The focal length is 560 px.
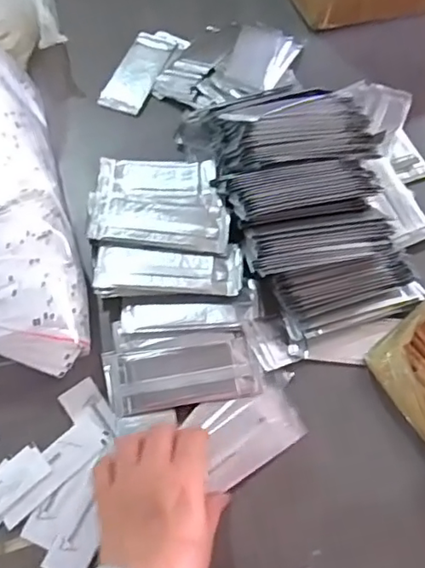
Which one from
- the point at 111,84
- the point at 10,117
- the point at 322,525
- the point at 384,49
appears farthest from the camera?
the point at 384,49

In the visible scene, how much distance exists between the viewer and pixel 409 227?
550 mm

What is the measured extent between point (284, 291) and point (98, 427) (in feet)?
0.631

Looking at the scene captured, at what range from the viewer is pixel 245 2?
69.4cm

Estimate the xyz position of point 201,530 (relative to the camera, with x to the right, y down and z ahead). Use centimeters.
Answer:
(-0.7, 16.1, 37.5)

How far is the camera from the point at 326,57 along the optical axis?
0.677 metres

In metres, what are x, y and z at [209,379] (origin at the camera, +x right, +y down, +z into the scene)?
(-0.003, 0.079, 0.471)

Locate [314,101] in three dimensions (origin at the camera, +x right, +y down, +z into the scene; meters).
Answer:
(0.099, -0.176, 0.536)

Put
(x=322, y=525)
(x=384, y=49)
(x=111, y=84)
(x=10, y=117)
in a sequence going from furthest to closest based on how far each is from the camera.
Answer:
(x=384, y=49), (x=111, y=84), (x=10, y=117), (x=322, y=525)

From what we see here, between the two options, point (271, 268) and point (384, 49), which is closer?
point (271, 268)

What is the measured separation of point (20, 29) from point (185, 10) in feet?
0.671

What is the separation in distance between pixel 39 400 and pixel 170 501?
0.157m

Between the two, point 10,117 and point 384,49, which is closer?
point 10,117

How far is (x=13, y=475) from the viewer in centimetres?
44.5

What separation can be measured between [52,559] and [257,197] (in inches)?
12.57

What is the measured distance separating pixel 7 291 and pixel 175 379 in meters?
0.152

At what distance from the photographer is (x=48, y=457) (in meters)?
0.450

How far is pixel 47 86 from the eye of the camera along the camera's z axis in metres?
0.623

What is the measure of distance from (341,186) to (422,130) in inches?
7.69

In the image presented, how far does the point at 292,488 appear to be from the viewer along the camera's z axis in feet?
1.469

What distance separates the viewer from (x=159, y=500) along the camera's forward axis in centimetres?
36.8

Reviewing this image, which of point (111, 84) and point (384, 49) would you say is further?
point (384, 49)

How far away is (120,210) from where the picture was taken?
0.510 metres
